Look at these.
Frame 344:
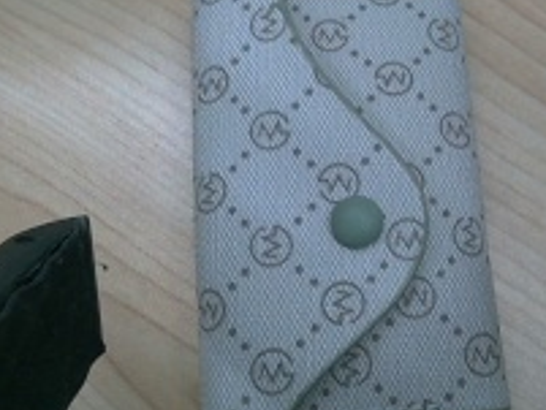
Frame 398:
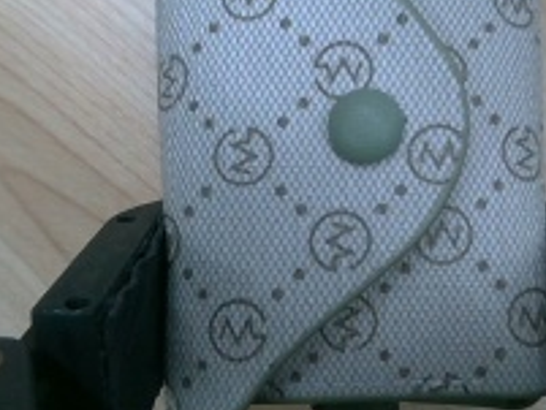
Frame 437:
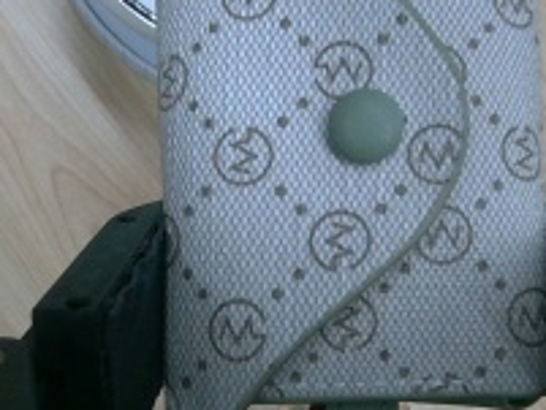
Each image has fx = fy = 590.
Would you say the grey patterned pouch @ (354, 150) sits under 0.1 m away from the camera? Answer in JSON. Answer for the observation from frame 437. {"result": true}
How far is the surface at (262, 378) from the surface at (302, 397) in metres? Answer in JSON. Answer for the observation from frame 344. {"result_m": 0.008}
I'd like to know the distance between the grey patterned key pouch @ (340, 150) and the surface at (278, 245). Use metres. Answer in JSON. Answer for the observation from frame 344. {"result_m": 0.023}
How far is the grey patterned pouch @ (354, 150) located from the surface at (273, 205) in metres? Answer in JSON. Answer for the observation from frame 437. {"result_m": 0.013}
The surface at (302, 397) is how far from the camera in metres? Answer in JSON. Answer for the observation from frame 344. {"result_m": 0.111}
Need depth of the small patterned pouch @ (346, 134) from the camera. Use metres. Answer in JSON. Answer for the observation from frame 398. {"result_m": 0.072}
